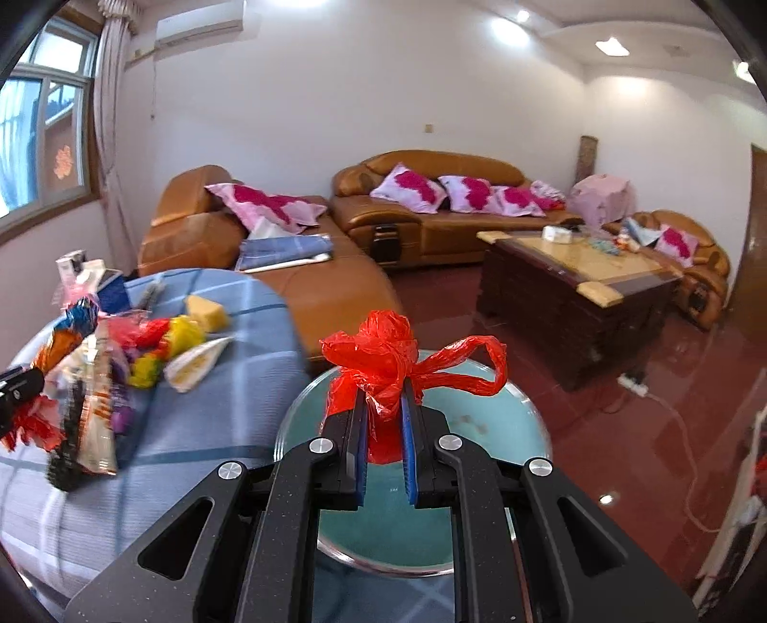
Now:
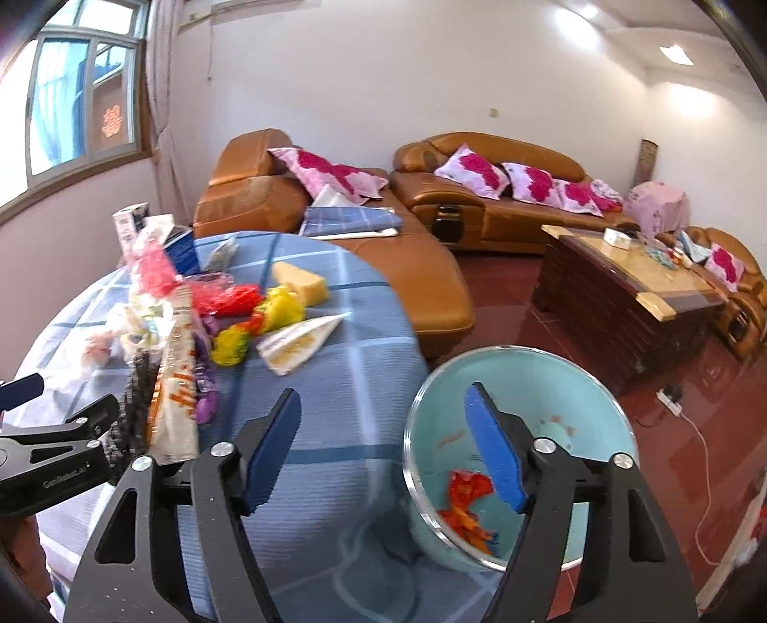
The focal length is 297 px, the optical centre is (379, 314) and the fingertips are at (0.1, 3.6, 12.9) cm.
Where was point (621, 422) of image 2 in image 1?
[534, 421]
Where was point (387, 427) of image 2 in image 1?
[258, 431]
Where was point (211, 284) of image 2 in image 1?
[128, 319]
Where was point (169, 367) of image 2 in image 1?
[93, 388]
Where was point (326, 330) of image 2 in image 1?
[216, 351]
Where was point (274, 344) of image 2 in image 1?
[176, 366]
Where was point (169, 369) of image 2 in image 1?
[93, 389]
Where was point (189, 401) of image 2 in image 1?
[107, 415]
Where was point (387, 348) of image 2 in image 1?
[270, 362]
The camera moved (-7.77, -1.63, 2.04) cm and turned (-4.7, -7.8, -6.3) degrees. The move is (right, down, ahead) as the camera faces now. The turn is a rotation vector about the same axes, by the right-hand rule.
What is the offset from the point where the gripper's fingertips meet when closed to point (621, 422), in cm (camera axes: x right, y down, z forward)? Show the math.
Same point in image 1: (534, 421)
Lens distortion: too large to triangulate
Depth ~ 19.7 cm
Right of the camera ~ 23.0 cm
Down from the camera ~ 10.3 cm
From the fingertips = (right, down, depth) - fingertips = (23.0, 10.3, 19.7) - (0.1, 3.6, 12.9) = (22.9, 6.7, 6.8) cm
Between the fingers? no
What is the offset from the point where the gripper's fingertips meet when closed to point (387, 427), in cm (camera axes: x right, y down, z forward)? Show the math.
Same point in image 1: (258, 431)
Lens distortion: too large to triangulate
Depth ~ 19.6 cm
Right of the camera ~ 0.5 cm
Down from the camera ~ 7.9 cm
From the fingertips = (right, down, depth) - fingertips = (0.5, 7.9, 19.6) - (0.1, 3.6, 12.9) = (0.4, 4.3, 6.7) cm
Between the fingers? no
